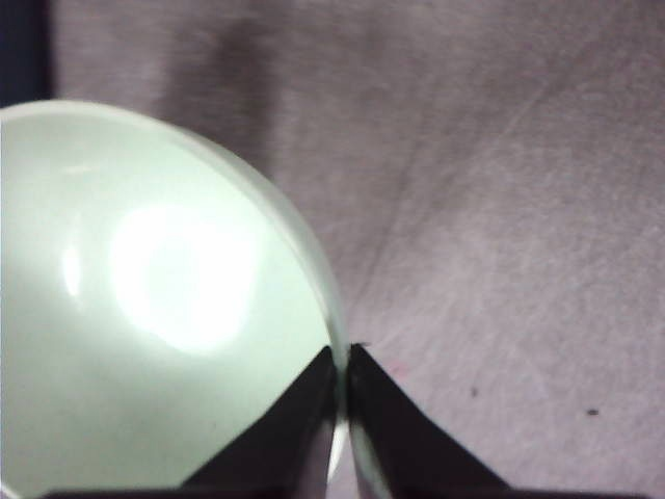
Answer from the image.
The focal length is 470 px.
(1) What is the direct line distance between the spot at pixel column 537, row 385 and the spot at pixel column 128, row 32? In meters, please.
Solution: 0.235 meters
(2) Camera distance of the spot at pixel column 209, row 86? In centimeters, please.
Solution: 20.0 centimeters
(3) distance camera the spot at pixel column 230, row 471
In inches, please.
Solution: 2.8 inches
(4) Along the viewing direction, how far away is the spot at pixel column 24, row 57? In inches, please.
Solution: 7.9 inches
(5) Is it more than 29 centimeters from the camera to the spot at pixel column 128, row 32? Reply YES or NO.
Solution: NO
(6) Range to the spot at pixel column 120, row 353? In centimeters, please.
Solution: 17.2 centimeters
